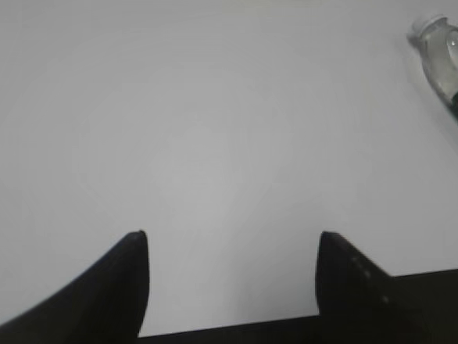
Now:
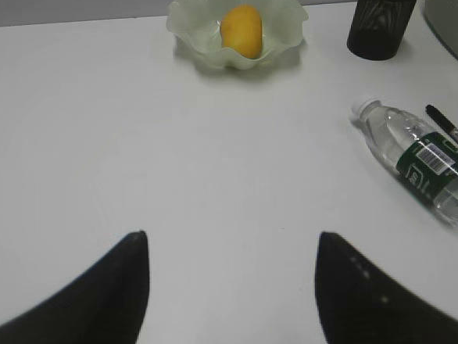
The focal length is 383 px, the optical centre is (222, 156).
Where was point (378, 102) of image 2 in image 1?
[444, 19]
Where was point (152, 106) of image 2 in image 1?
[188, 24]
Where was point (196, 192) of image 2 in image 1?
[238, 127]
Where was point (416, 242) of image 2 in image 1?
out of view
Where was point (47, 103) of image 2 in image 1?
[79, 23]
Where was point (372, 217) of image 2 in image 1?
[417, 154]
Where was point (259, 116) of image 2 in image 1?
[304, 35]
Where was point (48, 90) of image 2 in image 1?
[78, 5]
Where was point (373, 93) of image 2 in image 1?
[438, 0]
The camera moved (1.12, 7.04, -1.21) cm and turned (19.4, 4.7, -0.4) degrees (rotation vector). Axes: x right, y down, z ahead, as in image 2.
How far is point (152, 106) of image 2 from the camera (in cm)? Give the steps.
In image 1: (188, 24)
Lens distortion: small
With the camera's turn undone = (188, 24) rotated by (-19.4, -4.7, 0.4) degrees = (159, 158)
Disparity in y = 158 - 106 = 52 px
Pixels from centre = 158 - 156 = 2 px
Depth = (focal length * move down - pixels from centre * move ahead) / disparity = (383 * 7.04 - 2 * (-1.21)) / 52 = (2696.32 - (-2.42)) / 52 = 2698.74 / 52 = 51.9 cm
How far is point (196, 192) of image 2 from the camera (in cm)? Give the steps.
In image 1: (238, 127)
Lens distortion: small
With the camera's turn undone = (238, 127) rotated by (-19.4, -4.7, 0.4) degrees = (206, 259)
Disparity in y = 259 - 192 = 67 px
Pixels from centre = 259 - 156 = 103 px
Depth = (focal length * move down - pixels from centre * move ahead) / disparity = (383 * 7.04 - 103 * (-1.21)) / 67 = (2696.32 - (-124.63)) / 67 = 2820.95 / 67 = 42.1 cm
